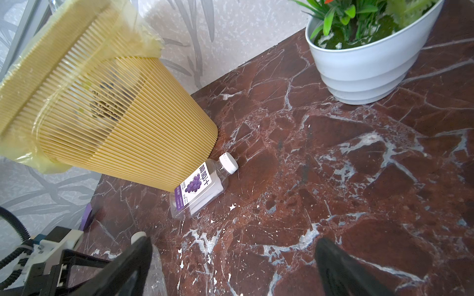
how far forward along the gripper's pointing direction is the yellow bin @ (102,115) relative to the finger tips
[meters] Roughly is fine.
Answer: 0.17 meters
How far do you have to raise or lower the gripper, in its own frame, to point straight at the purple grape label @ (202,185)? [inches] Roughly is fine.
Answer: 5 inches down
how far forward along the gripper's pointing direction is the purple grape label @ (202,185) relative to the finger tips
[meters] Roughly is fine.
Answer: 0.19 meters
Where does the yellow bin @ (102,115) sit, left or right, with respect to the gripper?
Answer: left
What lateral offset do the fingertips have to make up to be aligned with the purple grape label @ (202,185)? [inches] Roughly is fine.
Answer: 2 inches left
